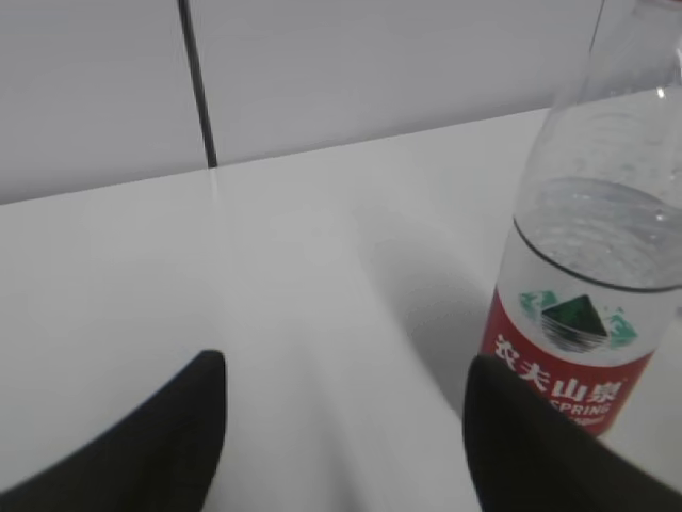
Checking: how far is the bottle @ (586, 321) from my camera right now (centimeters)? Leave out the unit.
17.4
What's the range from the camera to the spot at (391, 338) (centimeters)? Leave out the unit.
29.5
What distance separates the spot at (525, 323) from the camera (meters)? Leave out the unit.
0.190
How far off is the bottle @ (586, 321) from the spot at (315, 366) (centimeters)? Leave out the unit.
14.8
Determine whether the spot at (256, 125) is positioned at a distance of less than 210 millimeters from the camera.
No
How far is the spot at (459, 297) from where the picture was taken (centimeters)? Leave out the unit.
32.2
